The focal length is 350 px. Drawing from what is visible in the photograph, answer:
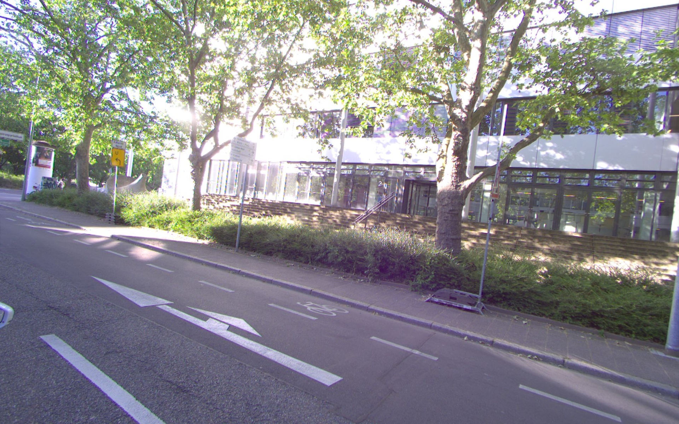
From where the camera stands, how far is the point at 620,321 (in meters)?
6.41

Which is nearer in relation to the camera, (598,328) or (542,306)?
(598,328)

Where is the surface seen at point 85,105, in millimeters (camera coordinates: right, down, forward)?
(-13797, -6035, 18847)

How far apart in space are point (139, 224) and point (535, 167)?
19395mm

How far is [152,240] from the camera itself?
11917mm

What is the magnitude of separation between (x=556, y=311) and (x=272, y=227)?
348 inches

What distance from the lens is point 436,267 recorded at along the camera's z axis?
26.6 ft

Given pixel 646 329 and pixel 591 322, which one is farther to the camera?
pixel 591 322

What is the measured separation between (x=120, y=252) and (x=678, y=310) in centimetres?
1205

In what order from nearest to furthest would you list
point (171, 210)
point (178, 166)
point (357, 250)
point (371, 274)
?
point (371, 274)
point (357, 250)
point (171, 210)
point (178, 166)

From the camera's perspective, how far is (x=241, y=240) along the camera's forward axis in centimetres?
1161

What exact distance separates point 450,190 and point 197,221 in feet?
31.1

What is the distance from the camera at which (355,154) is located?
24.3 metres

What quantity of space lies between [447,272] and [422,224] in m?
8.92

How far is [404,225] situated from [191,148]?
391 inches

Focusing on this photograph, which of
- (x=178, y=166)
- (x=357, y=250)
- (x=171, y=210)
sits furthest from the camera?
(x=178, y=166)

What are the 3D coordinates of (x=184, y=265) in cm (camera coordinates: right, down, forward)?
(-392, 107, 876)

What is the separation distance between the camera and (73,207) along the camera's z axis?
1820cm

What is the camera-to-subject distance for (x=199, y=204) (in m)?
14.1

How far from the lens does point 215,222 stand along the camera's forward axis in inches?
501

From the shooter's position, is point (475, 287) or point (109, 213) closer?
point (475, 287)

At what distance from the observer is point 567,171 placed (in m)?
18.0

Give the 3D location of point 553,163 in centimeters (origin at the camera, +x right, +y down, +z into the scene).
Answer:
(1102, -291, 1810)
